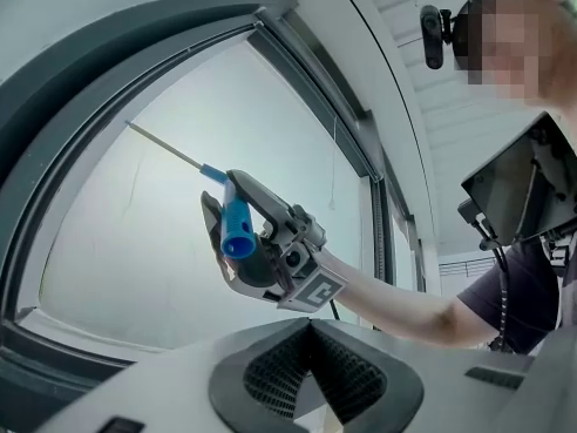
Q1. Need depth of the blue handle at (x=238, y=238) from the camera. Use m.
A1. 0.157 meters

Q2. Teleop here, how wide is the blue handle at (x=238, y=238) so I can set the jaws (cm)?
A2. 2.9 centimeters

